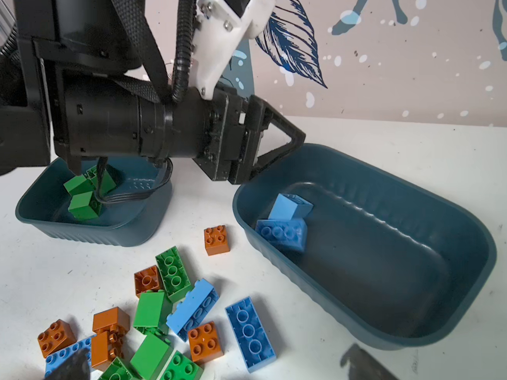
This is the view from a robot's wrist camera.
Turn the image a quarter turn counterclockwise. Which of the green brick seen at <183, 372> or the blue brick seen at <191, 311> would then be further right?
The green brick

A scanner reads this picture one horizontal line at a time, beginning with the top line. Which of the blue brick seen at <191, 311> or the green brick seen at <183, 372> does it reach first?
The blue brick

